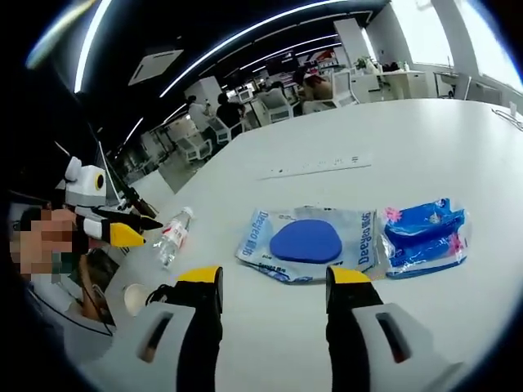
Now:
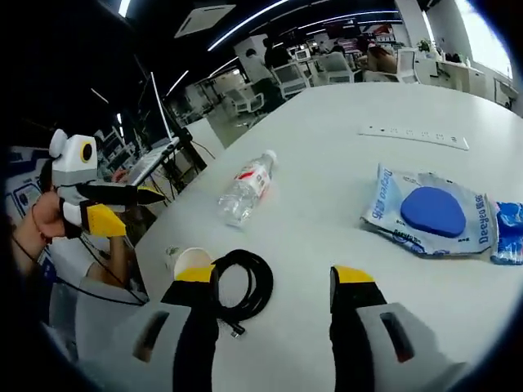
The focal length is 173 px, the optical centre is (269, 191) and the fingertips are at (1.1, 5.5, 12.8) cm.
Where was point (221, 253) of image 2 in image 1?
[155, 287]
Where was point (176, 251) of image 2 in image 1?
[126, 285]
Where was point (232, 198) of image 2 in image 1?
[158, 247]
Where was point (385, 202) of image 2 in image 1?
[257, 240]
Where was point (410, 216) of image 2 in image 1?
[276, 250]
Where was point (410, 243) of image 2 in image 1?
[273, 273]
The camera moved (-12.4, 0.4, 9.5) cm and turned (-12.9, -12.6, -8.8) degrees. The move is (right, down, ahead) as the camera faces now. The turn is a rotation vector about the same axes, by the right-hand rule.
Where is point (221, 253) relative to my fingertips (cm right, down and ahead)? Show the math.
Same point in image 1: (155, 287)
Lens distortion: too large to triangulate
Depth by eye ≈ 27.1 cm
Right of the camera ≈ -8.2 cm
Down from the camera ≈ 10.6 cm
Offset = (right, down, depth) − fingertips = (-8.2, 10.6, 27.1) − (1.1, 5.5, 12.8) = (-9.3, 5.1, 14.3) cm
Is that point where the fingertips would close? no
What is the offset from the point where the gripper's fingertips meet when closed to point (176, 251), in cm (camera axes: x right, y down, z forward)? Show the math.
Same point in image 1: (126, 285)
Lens distortion: too large to triangulate
Depth by eye ≈ 22.6 cm
Right of the camera ≈ -14.2 cm
Down from the camera ≈ 9.2 cm
Offset = (right, down, depth) − fingertips = (-14.2, 9.2, 22.6) − (1.1, 5.5, 12.8) = (-15.3, 3.7, 9.8) cm
Is that point where the fingertips would close? no
